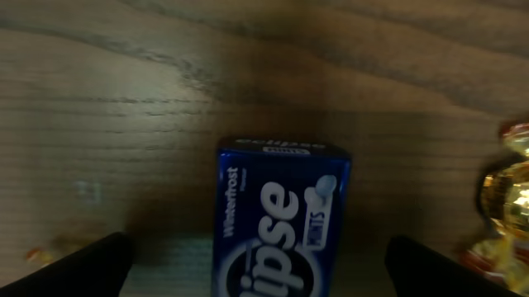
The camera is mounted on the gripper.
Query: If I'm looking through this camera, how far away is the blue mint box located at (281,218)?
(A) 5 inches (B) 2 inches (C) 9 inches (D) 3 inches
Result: (D) 3 inches
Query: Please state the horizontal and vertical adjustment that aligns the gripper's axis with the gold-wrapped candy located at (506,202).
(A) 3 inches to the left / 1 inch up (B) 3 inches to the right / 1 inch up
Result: (B) 3 inches to the right / 1 inch up
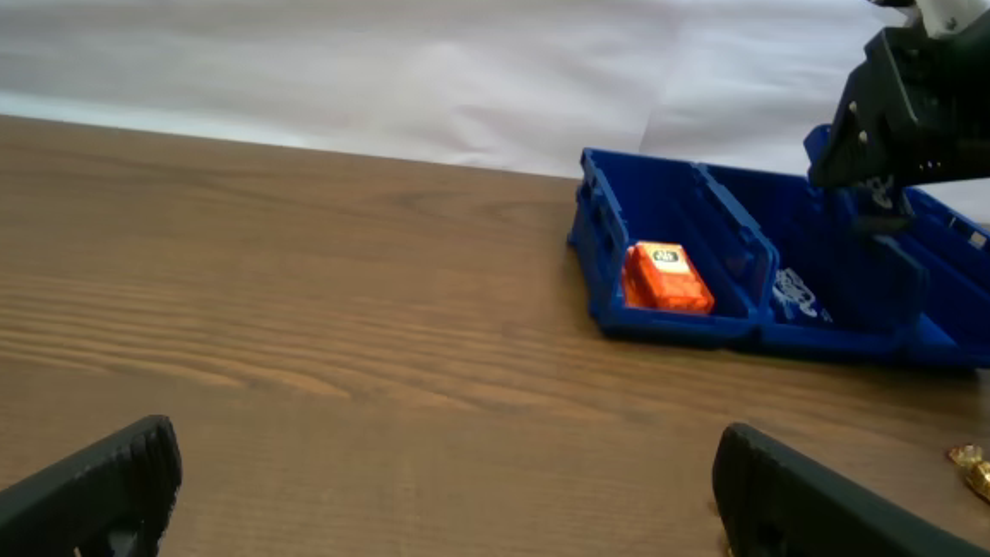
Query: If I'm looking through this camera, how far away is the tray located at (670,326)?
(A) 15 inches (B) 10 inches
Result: (A) 15 inches
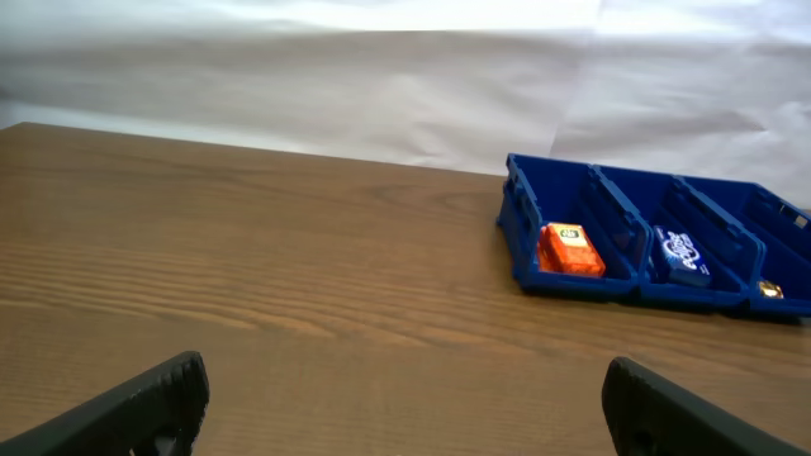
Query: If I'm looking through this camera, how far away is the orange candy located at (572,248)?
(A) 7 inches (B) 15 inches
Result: (B) 15 inches
